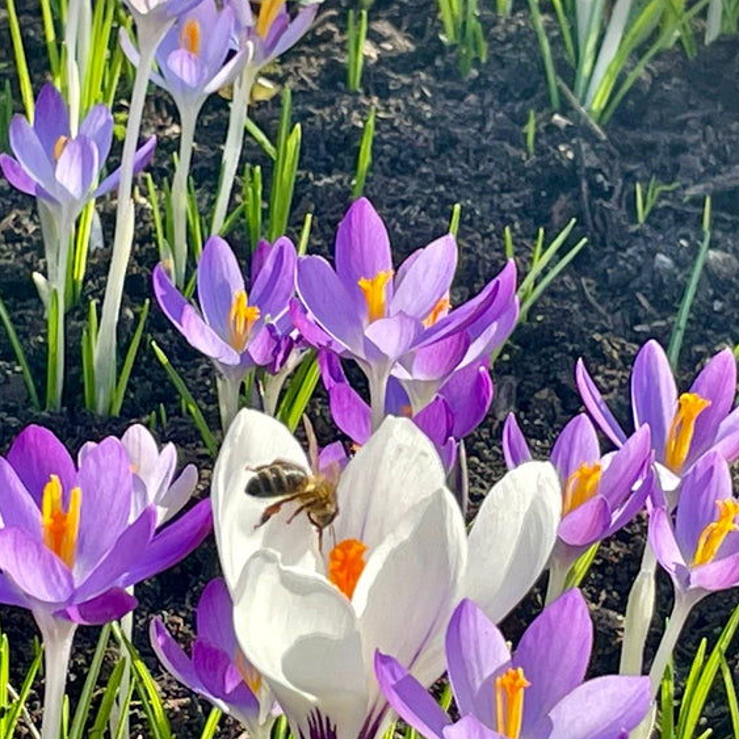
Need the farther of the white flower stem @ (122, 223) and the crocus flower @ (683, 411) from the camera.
The white flower stem
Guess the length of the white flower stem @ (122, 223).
Approx. 0.076 m
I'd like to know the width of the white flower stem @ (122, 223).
Approx. 0.004 m
